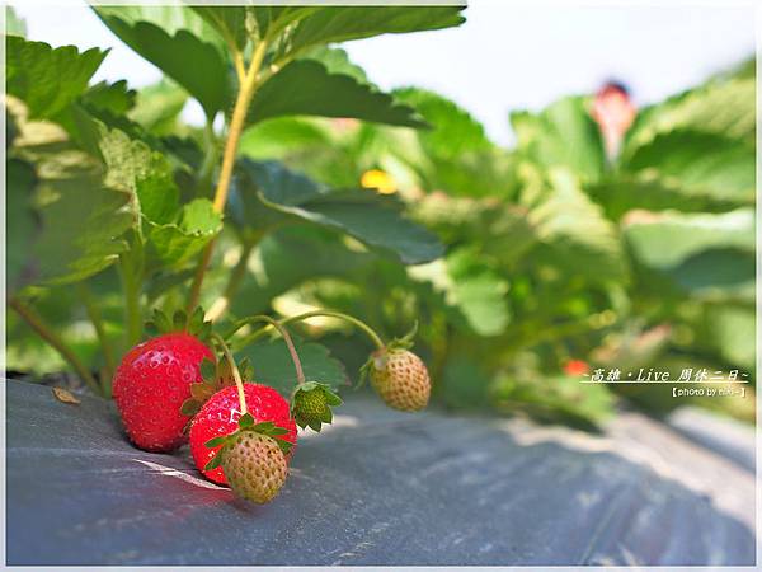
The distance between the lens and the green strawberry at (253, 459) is 32.2cm.
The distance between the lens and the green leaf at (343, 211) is 44.3cm.
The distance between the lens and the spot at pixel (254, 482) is 32.1cm.
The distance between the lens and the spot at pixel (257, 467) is 32.2cm.
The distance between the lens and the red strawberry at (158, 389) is 35.5cm.
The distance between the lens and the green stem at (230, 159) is 40.3cm.
